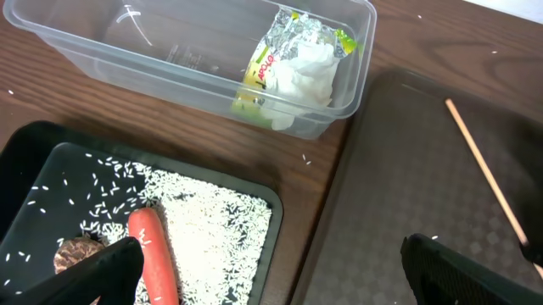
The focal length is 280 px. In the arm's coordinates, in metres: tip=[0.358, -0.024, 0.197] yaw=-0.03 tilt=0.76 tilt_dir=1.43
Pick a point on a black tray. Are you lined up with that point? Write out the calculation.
Black tray: pixel (46, 149)
Where the gripper would land, going straight down: (251, 242)
Gap right in the picture ≈ -0.222 m
Gap up in the picture ≈ 0.091 m
Picture right, in the arm's axes = (cos(yaw), sin(yaw)) = (cos(-0.03), sin(-0.03)) = (1.000, -0.030)
Picture up, in the arm's axes = (-sin(yaw), cos(yaw)) = (0.030, 1.000)
Move = gap right × picture right + gap up × picture up = -0.222 × (1.000, -0.030) + 0.091 × (0.030, 1.000) = (-0.219, 0.098) m
New position = tip + move = (0.358, -0.024) + (-0.219, 0.098) = (0.139, 0.074) m
Length of the move = √((-0.219)² + 0.098²) = 0.240 m
Lined up (within 0.02 m)? 0.240 ≥ 0.02, so no
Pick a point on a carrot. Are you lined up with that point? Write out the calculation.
Carrot: pixel (146, 230)
Where the gripper would land, going straight down: (251, 242)
Gap right in the picture ≈ -0.099 m
Gap up in the picture ≈ 0.010 m
Picture right, in the arm's axes = (cos(yaw), sin(yaw)) = (cos(-0.03), sin(-0.03)) = (1.000, -0.030)
Picture up, in the arm's axes = (-sin(yaw), cos(yaw)) = (0.030, 1.000)
Move = gap right × picture right + gap up × picture up = -0.099 × (1.000, -0.030) + 0.010 × (0.030, 1.000) = (-0.099, 0.013) m
New position = tip + move = (0.358, -0.024) + (-0.099, 0.013) = (0.259, -0.011) m
Length of the move = √((-0.099)² + 0.013²) = 0.100 m
Lined up (within 0.02 m)? 0.100 ≥ 0.02, so no
